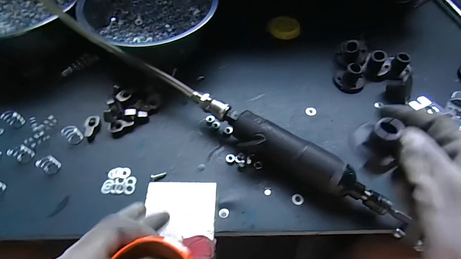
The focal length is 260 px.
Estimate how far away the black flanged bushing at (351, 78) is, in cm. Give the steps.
Opposite edges: (333, 79), (365, 79)
True span parallel to the image plane ≈ 4.5 cm
Span in the image = 365 − 333 = 32 px
Depth = focal length × true span / span in the image = 260 × 4.5 / 32 = 36.6 cm
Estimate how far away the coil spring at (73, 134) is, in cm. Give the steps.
Opposite edges: (64, 127), (78, 144)
True span parallel to the image plane ≈ 2.7 cm
Span in the image = √((78 − 64)² + (144 − 127)²) = 22 px
Depth = focal length × true span / span in the image = 260 × 2.7 / 22 = 31.9 cm
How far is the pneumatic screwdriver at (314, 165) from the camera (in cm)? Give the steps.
Opposite edges: (202, 108), (409, 217)
True span parallel to the image plane ≈ 26.0 cm
Span in the image = √((409 − 202)² + (217 − 108)²) = 234 px
Depth = focal length × true span / span in the image = 260 × 26.0 / 234 = 28.9 cm
